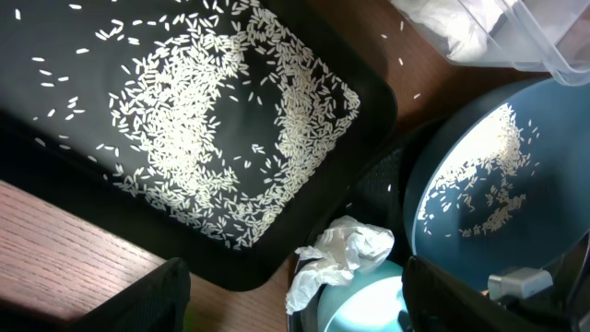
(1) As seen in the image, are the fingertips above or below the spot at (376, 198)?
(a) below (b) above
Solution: (a)
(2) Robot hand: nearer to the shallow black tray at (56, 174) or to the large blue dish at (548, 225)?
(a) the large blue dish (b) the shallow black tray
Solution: (b)
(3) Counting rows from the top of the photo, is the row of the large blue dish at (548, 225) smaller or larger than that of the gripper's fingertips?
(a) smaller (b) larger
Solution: (a)
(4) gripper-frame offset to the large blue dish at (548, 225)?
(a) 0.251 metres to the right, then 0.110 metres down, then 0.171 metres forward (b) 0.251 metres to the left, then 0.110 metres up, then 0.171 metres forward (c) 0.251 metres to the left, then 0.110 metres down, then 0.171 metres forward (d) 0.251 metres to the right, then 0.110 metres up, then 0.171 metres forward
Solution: (a)
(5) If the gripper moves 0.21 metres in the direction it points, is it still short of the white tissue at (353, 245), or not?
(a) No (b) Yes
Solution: (a)
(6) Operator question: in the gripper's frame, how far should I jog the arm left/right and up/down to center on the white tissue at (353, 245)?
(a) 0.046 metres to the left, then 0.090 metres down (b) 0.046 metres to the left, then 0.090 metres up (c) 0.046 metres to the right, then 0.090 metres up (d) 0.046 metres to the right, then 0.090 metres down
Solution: (d)
